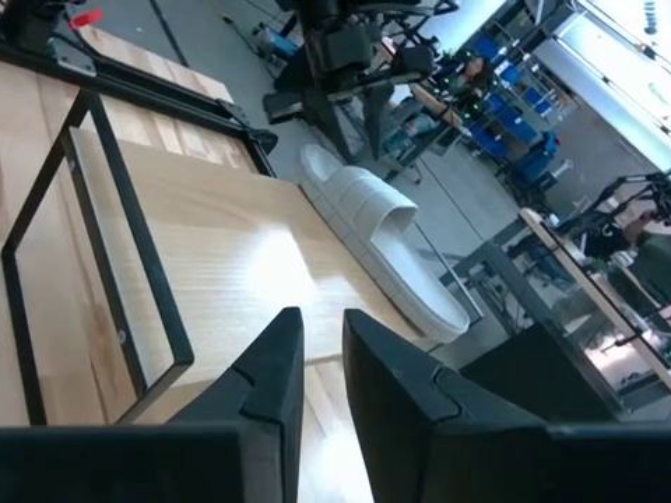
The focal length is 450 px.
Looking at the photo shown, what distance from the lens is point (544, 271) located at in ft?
10.606

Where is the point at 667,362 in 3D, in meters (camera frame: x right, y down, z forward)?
(1.790, 0.602, 2.646)

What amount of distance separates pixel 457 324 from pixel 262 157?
1.541 ft

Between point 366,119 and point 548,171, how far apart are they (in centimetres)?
498.6

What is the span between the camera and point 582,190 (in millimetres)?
4794

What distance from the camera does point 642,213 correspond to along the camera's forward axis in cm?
318.1

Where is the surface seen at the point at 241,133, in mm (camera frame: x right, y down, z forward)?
(-170, -212, 803)

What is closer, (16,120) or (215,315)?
(215,315)

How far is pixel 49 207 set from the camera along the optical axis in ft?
1.398

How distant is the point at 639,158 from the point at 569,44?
1.414m

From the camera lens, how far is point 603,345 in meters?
2.731

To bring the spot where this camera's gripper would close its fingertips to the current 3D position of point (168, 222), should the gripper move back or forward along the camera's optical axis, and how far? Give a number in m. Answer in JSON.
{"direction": "forward", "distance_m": 0.195}

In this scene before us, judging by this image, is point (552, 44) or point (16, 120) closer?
point (16, 120)

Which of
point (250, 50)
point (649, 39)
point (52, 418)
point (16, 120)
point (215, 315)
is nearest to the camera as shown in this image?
point (215, 315)

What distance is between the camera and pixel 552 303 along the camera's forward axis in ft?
9.743

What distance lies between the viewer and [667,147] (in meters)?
4.656

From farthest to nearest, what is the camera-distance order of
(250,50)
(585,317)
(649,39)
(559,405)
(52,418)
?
(649,39) → (250,50) → (585,317) → (559,405) → (52,418)

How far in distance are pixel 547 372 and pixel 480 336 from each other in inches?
26.58

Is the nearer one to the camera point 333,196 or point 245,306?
point 245,306

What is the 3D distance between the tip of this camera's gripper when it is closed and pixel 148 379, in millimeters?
158

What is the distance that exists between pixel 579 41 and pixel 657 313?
3.316 m

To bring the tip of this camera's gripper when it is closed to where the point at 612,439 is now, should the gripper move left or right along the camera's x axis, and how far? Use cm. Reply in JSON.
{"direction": "right", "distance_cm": 2.2}

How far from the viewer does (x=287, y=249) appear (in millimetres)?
392

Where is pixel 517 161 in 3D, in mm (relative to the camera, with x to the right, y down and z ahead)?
(1937, -968, 5074)

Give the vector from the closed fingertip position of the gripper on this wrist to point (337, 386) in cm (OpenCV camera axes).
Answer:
(0.2, 14.9, 45.8)

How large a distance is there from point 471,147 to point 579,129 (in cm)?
103.8

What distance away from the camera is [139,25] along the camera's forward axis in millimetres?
2868
